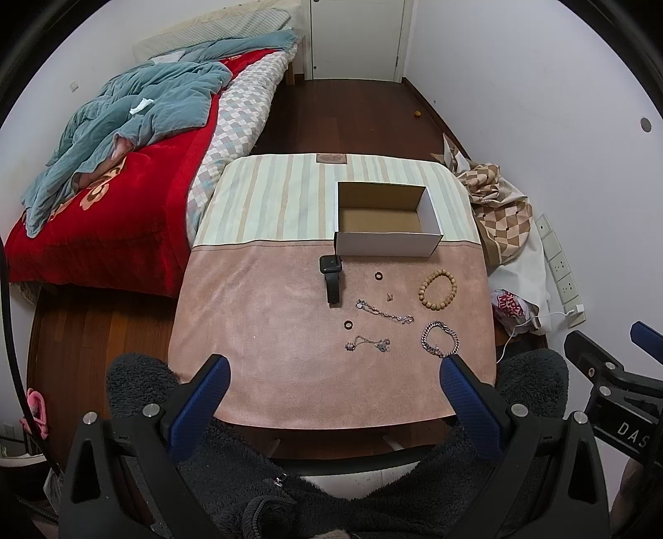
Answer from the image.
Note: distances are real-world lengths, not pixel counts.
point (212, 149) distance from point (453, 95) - 1.521 metres
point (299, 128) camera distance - 1.408 metres
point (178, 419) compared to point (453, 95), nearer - point (178, 419)
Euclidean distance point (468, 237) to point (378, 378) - 0.350 metres
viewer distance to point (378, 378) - 0.362 metres
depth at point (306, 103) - 1.594 metres
